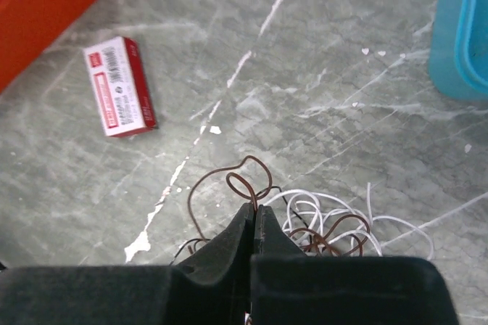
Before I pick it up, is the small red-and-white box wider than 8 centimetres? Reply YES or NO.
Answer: NO
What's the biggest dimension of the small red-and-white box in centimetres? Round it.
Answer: around 7 centimetres
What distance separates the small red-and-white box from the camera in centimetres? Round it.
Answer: around 24 centimetres
